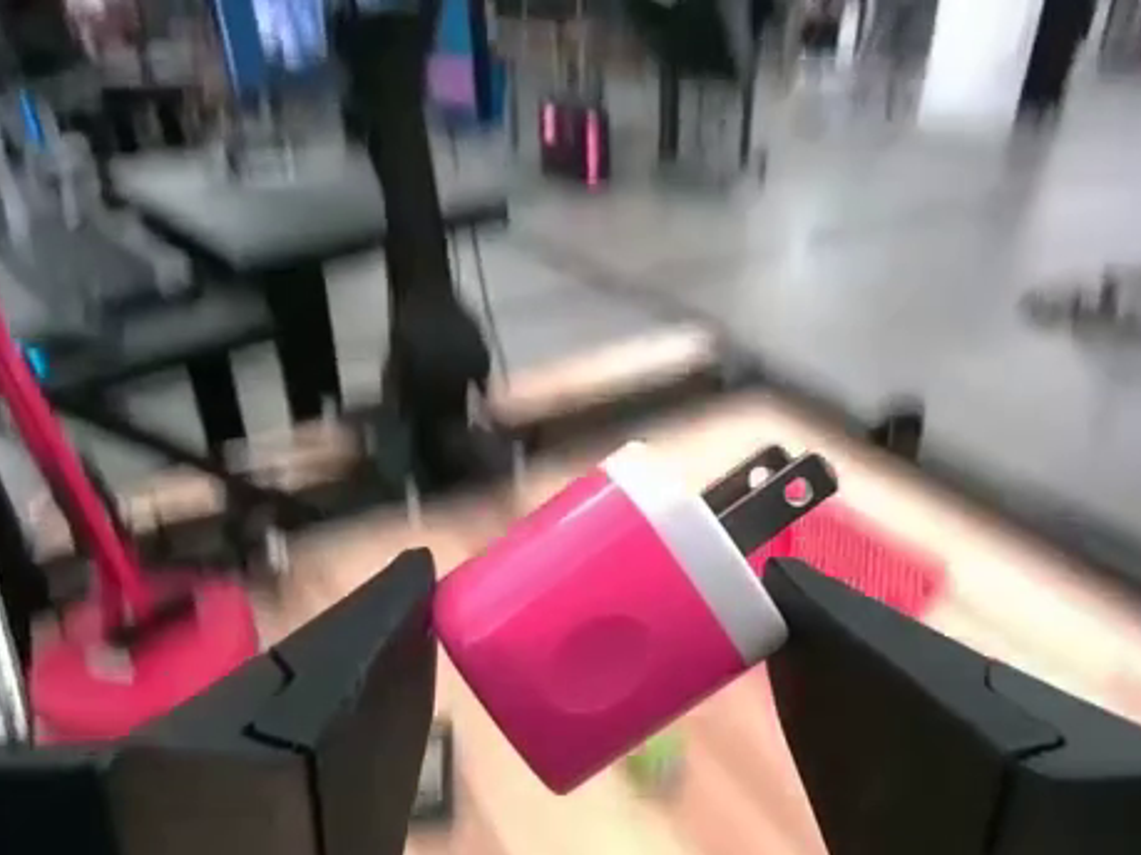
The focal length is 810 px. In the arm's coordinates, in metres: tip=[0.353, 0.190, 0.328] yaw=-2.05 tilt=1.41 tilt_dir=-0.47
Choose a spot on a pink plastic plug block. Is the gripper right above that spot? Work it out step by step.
Pink plastic plug block: at (607, 617)
Spot straight below the gripper: (607, 589)
Offset right in the image ≈ -0.001 m
Offset up in the image ≈ -0.015 m
Image right, in the arm's axes = (cos(yaw), sin(yaw)) = (cos(-2.05), sin(-2.05)) = (-0.461, -0.887)
Image up, in the arm's axes = (-sin(yaw), cos(yaw)) = (0.887, -0.461)
Move = offset right * image right + offset up * image up = -0.001 * (-0.461, -0.887) + (-0.015) * (0.887, -0.461) = (-0.013, 0.008) m
New position = tip + move = (0.353, 0.190) + (-0.013, 0.008) = (0.340, 0.198) m
Distance to move = sqrt((-0.013)^2 + 0.008^2) = 0.015 m
Lined up (within 0.02 m)? 0.015 < 0.02, so yes
